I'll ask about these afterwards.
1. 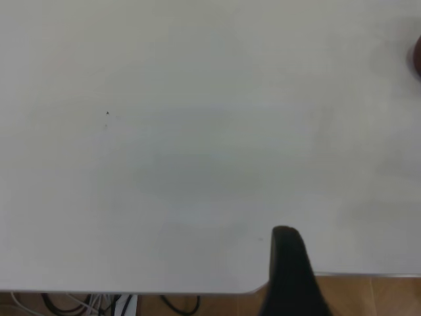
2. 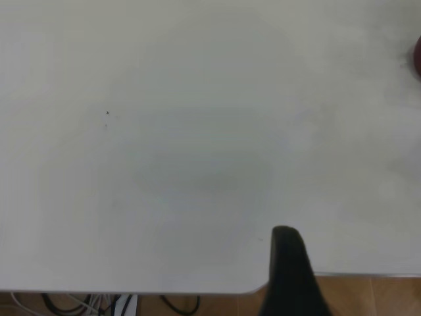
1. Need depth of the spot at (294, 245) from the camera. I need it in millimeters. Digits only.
110
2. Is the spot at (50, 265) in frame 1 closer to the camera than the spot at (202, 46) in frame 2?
Yes
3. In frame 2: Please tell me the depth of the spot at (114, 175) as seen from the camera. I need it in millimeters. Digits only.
514
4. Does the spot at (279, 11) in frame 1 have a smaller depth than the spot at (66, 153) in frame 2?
No
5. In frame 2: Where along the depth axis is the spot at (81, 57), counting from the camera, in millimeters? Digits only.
595
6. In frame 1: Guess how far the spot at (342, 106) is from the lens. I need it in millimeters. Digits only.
558
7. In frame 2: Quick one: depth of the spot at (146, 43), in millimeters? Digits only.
607
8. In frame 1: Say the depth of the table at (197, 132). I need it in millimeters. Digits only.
541
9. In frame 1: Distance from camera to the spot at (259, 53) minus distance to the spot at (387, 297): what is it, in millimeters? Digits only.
-777
